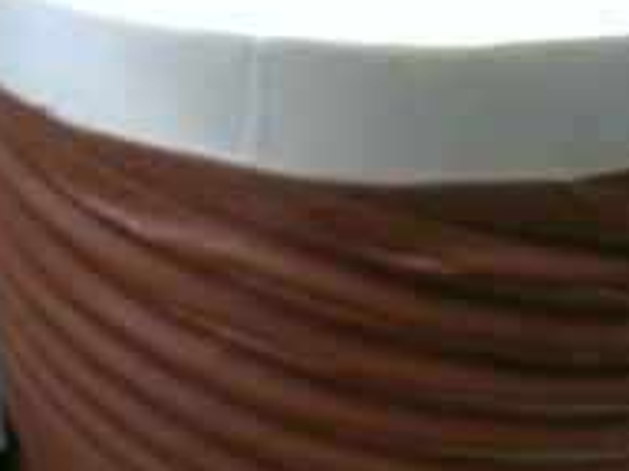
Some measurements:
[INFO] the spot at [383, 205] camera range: 0.044 m
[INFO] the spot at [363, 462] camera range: 0.051 m
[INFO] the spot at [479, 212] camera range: 0.045 m
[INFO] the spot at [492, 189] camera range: 0.045 m
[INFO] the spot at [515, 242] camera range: 0.046 m
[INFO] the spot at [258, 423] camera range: 0.050 m
